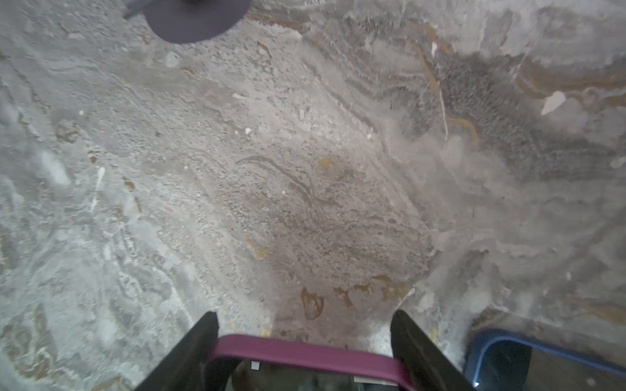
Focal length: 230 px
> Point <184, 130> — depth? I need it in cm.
14.4
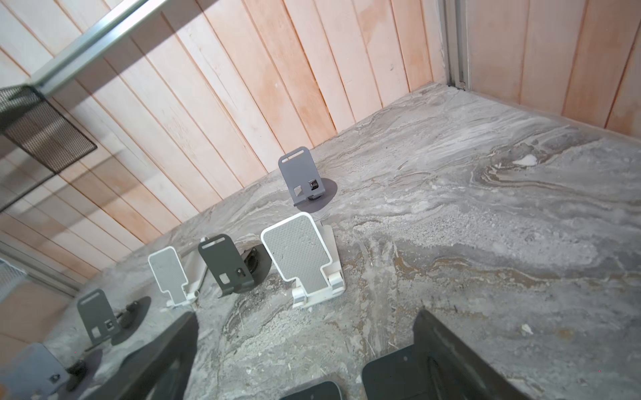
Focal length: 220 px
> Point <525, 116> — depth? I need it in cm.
31.9
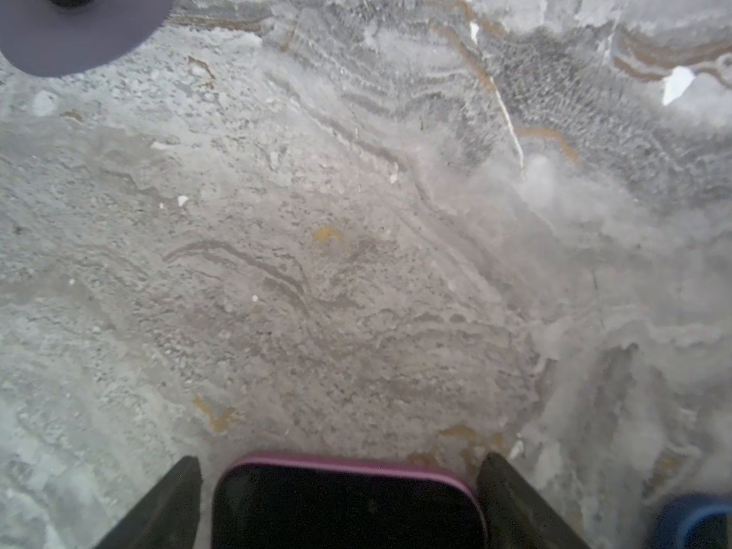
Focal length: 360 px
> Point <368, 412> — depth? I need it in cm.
10.4
